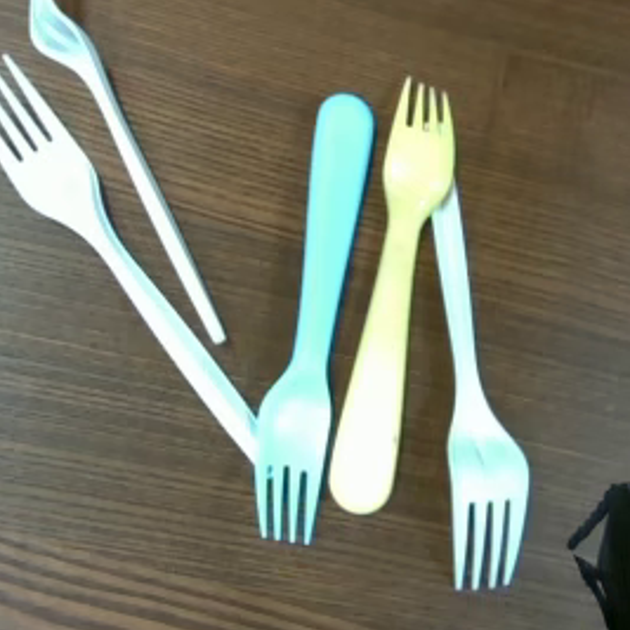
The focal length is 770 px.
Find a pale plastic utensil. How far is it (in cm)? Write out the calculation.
Location: (296, 404)
Edges: (276, 540), (343, 96)
Apparent span = sqrt((343 - 276)^2 + (540 - 96)^2) = 449 px
Physical span: about 15.8 cm
Distance = focal length * physical span / apparent span = 770 * 15.8 / 449 = 27.1 cm
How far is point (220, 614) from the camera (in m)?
0.248
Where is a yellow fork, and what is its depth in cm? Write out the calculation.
Location: (421, 142)
Edges: (357, 513), (433, 90)
Apparent span = sqrt((433 - 357)^2 + (513 - 90)^2) = 430 px
Physical span: about 15.8 cm
Distance = focal length * physical span / apparent span = 770 * 15.8 / 430 = 28.3 cm
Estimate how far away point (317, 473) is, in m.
0.258
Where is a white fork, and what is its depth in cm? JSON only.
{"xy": [489, 468], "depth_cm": 26.1}
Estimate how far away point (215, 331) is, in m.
0.266
